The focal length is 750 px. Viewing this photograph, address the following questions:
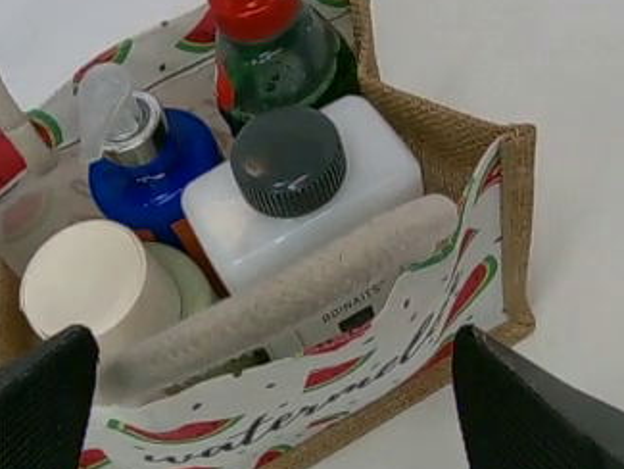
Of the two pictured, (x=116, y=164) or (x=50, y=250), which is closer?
(x=50, y=250)

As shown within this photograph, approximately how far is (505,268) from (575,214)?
0.286 ft

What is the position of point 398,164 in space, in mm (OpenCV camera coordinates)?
(27, -22, 241)

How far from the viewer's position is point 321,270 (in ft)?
0.591

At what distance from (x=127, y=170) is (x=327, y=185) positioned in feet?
0.311

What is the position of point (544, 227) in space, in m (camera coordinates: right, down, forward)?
(0.119, -0.003, 0.389)

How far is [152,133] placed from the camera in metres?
0.275

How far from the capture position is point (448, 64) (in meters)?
0.459

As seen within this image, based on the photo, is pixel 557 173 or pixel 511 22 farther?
pixel 511 22

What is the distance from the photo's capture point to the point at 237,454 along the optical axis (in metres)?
0.305

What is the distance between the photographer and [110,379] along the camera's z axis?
0.176 m

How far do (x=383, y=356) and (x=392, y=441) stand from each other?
0.309 ft

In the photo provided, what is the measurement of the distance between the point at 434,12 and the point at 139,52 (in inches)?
9.30

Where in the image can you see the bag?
[273, 356]

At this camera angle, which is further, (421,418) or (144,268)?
(421,418)

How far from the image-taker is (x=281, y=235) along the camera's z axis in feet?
0.774

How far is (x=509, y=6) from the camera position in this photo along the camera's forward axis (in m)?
0.472

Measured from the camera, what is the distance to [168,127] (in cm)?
28.7
